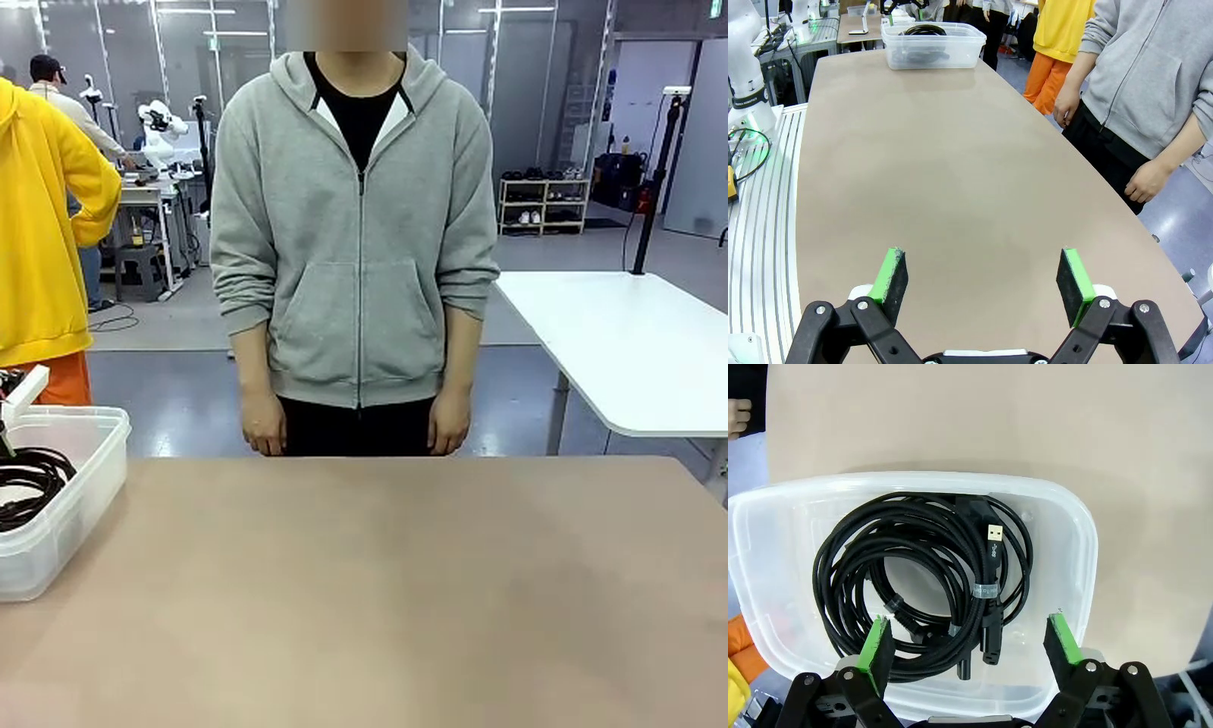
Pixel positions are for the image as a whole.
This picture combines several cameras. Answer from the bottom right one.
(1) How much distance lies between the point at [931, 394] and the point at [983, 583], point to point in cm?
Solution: 18.8 cm
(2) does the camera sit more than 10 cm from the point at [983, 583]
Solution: yes
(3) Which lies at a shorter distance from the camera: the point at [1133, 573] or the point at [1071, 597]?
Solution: the point at [1071, 597]
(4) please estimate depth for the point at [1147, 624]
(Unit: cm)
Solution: 28.2 cm
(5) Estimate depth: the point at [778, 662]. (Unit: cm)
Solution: 24.8 cm
